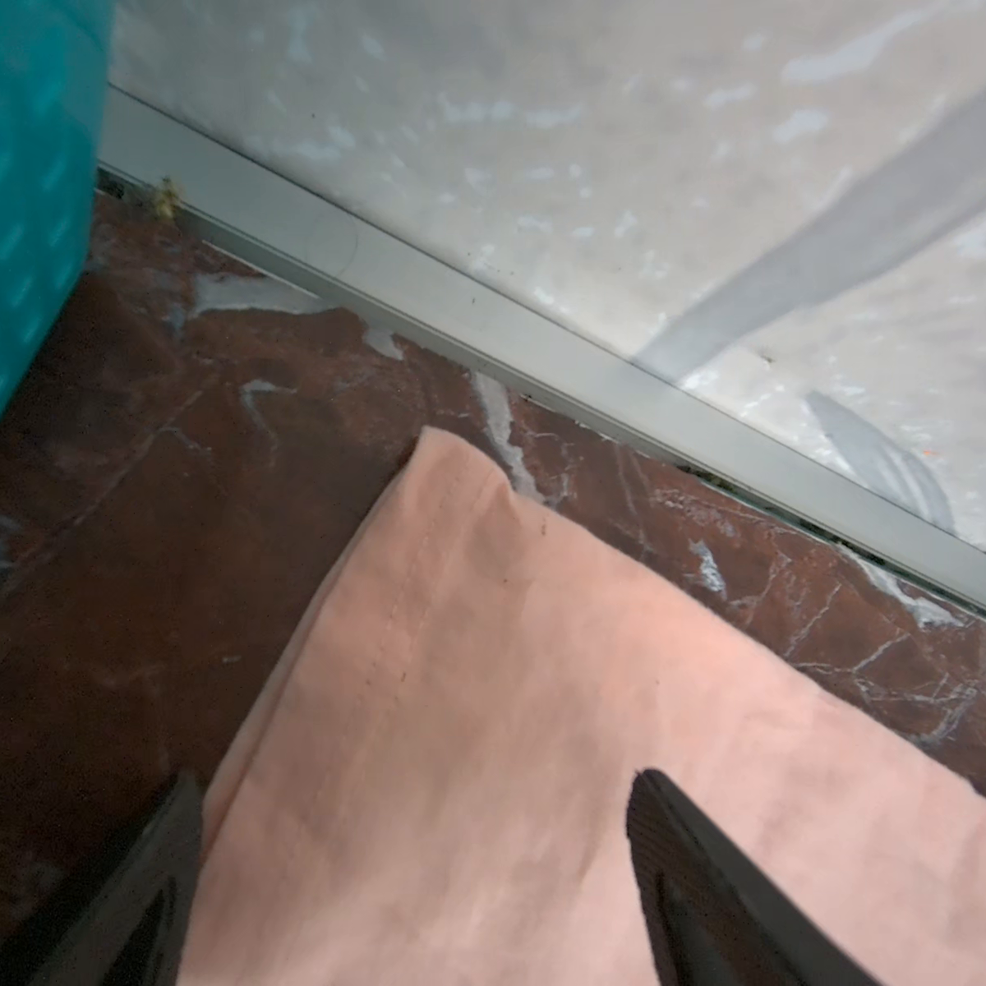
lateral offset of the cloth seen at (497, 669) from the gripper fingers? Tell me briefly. Maybe 19 mm to the right.
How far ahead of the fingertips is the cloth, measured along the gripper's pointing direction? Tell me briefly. Estimated 31 mm.
